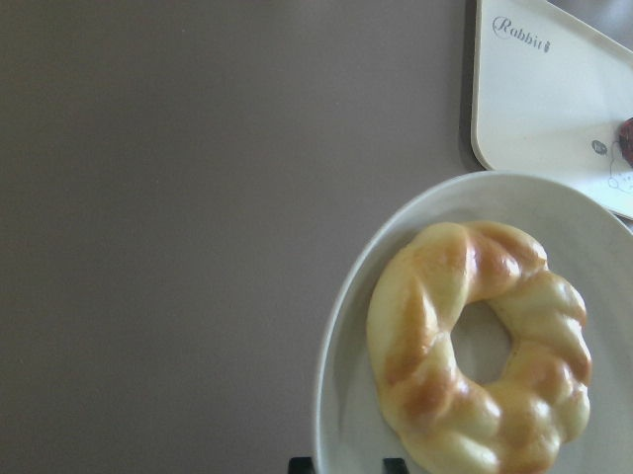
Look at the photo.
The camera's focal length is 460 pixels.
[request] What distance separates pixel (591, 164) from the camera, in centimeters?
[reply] It's about 52.2 centimeters away.
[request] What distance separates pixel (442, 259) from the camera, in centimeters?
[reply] It's about 17.1 centimeters away.
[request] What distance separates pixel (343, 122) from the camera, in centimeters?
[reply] It's about 38.3 centimeters away.
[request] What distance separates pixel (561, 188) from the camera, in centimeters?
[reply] It's about 20.3 centimeters away.
